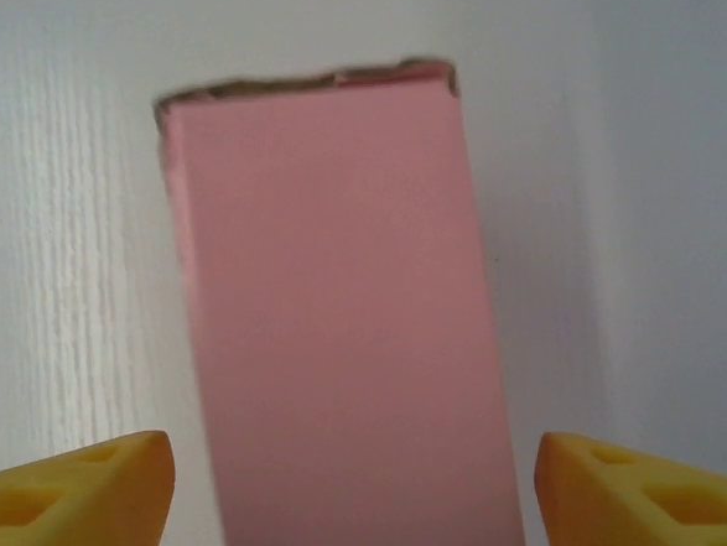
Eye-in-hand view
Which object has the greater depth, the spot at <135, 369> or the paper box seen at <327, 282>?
the spot at <135, 369>
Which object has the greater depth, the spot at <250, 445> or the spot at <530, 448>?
the spot at <530, 448>
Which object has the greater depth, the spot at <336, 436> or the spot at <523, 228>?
the spot at <523, 228>
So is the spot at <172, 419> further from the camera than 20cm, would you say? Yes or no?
no
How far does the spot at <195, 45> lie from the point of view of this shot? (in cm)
about 15.8cm
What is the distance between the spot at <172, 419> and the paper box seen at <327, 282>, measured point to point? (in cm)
about 11.3cm
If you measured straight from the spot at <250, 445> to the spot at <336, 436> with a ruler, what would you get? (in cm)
about 1.2cm
